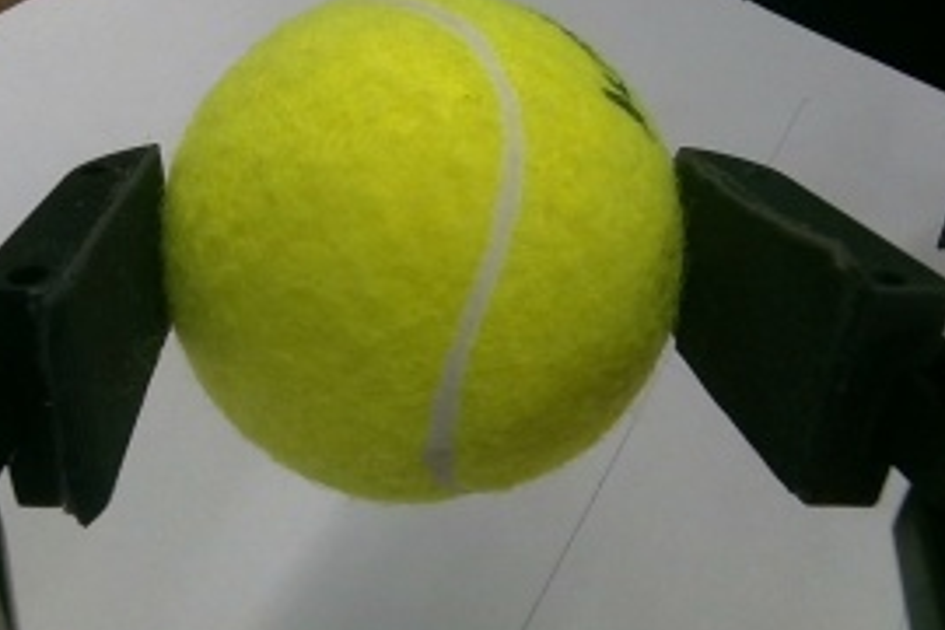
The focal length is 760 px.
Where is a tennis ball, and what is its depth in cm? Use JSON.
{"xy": [421, 243], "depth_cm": 6.6}
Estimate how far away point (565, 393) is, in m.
0.074
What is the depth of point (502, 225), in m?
0.066
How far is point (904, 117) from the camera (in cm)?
37.0
